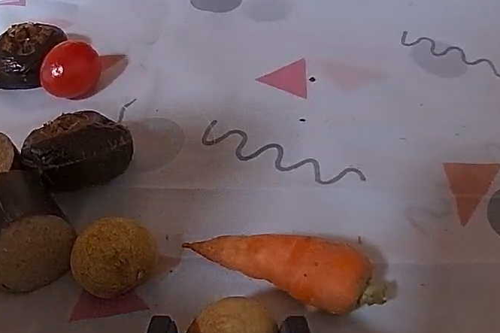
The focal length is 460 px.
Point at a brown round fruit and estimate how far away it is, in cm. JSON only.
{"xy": [113, 256], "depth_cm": 13.3}
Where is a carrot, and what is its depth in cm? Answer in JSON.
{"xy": [322, 273], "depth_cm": 12.3}
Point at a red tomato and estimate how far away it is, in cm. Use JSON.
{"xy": [71, 69], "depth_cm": 20.3}
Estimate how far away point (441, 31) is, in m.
0.210
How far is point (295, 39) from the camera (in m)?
0.219
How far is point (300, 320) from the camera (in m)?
0.112
